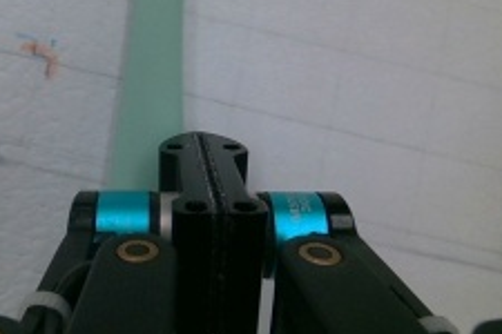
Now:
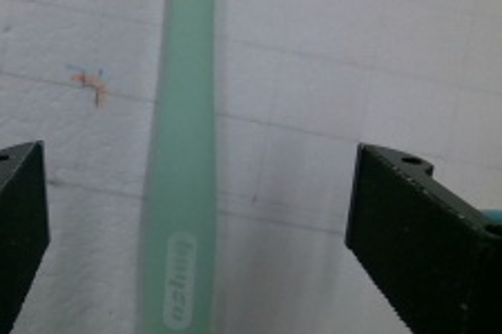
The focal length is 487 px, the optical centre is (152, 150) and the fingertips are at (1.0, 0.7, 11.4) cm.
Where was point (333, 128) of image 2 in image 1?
[303, 112]
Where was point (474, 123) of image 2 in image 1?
[453, 114]
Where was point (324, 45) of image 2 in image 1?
[295, 25]
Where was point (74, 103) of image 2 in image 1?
[23, 74]
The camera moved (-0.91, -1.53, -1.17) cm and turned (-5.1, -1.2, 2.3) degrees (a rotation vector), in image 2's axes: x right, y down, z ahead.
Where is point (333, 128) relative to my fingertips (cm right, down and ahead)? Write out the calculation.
In image 1: (303, 112)
Lens distortion: small
With the camera's turn undone = (303, 112) rotated by (5.1, 1.2, -2.3) degrees = (314, 61)
Parallax in y = 61 − 128 = -67 px
Pixels from centre = 61 − 150 = -89 px
Depth = (focal length × move down − pixels from centre × move ahead) / parallax = (487 × (-1.53) − (-89) × (-1.17)) / (-67) = (-745.11 − 104.13) / (-67) = -849.24 / (-67) = 12.7 cm
Right of the camera = (x − centre x) × depth / focal length = (333 − 152) × 12.7 / 487 = 4.7 cm
Down from the camera = (y − centre y) × depth / focal length = (128 − 150) × 12.7 / 487 = -0.6 cm
Offset = (right, down, depth) − fingertips = (4.7, -0.6, 12.7) − (1.0, 0.7, 11.4) = (3.7, -1.3, 1.3) cm
If I closed now, would that point be between the fingertips? no
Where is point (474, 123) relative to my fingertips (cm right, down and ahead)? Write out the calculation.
In image 1: (453, 114)
Lens distortion: small
With the camera's turn undone = (453, 114) rotated by (5.1, 1.2, -2.3) degrees = (468, 57)
Parallax in y = 57 − 123 = -66 px
Pixels from centre = 57 − 150 = -93 px
Depth = (focal length × move down − pixels from centre × move ahead) / parallax = (487 × (-1.53) − (-93) × (-1.17)) / (-66) = (-745.11 − 108.81) / (-66) = -853.92 / (-66) = 12.9 cm
Right of the camera = (x − centre x) × depth / focal length = (474 − 152) × 12.9 / 487 = 8.5 cm
Down from the camera = (y − centre y) × depth / focal length = (123 − 150) × 12.9 / 487 = -0.7 cm
Offset = (right, down, depth) − fingertips = (8.5, -0.7, 12.9) − (1.0, 0.7, 11.4) = (7.5, -1.4, 1.5) cm
If I closed now, would that point be between the fingertips? no
